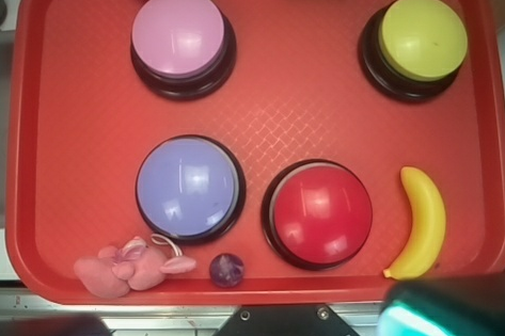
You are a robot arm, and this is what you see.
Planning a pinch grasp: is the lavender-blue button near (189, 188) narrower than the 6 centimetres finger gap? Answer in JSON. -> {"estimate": false}
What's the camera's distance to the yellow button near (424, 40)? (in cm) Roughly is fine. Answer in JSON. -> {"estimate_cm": 26}
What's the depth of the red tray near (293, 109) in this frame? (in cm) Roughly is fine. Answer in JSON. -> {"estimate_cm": 29}
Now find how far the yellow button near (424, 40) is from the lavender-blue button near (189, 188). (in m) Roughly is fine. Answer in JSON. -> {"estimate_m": 0.21}
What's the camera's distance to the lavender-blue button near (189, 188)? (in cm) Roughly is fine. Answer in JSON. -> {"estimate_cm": 25}
